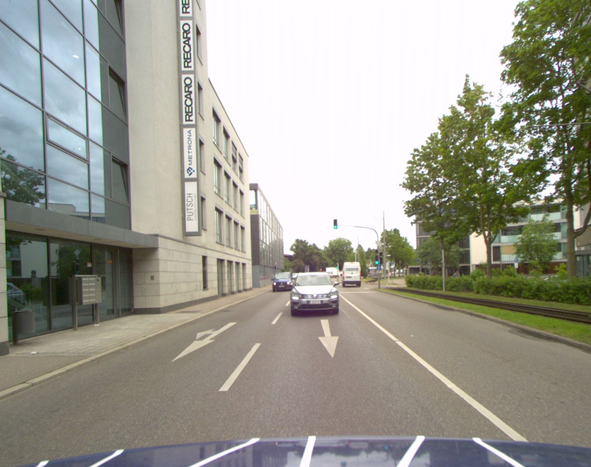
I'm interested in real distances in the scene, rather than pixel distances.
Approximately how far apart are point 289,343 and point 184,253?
10.4 meters

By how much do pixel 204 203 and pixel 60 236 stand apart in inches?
476

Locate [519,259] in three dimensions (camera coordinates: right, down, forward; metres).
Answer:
(31.92, 3.70, 43.83)

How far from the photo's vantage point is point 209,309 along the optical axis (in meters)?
15.7

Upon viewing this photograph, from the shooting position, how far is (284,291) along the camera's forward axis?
31633mm

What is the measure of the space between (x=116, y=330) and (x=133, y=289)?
3.58 m

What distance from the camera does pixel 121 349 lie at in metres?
7.57

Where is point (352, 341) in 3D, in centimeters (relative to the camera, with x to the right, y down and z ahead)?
(144, 271, 772)

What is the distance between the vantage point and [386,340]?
763 centimetres

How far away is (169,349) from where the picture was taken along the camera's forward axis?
7769 mm

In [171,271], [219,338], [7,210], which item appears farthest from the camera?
[171,271]

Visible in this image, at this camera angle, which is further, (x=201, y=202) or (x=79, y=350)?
(x=201, y=202)

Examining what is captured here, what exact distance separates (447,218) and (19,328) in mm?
24770

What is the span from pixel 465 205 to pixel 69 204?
62255 mm

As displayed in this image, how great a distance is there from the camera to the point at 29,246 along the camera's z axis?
28.8ft

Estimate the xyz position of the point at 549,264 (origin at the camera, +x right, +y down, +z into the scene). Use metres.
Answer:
(30.98, 3.78, 37.25)

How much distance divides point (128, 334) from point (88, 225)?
3.37 metres

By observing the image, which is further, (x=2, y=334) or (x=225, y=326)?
(x=225, y=326)

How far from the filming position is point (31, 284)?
8807 mm

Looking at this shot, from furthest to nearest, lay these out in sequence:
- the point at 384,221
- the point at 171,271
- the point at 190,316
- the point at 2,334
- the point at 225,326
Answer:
the point at 384,221 > the point at 171,271 > the point at 190,316 > the point at 225,326 > the point at 2,334

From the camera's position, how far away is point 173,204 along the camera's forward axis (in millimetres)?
15663

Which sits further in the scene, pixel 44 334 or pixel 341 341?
pixel 44 334

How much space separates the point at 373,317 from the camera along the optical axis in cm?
1165
